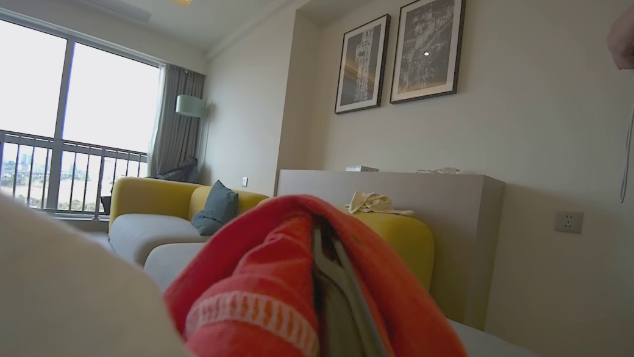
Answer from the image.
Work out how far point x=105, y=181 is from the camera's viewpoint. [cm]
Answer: about 315.7 cm
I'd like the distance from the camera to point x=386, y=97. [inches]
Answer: about 74.7 in
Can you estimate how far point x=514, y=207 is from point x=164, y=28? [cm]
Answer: about 352.5 cm
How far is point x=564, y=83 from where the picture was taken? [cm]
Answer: about 122.5 cm
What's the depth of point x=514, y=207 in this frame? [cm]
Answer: about 130.5 cm
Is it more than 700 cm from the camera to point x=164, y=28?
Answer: no
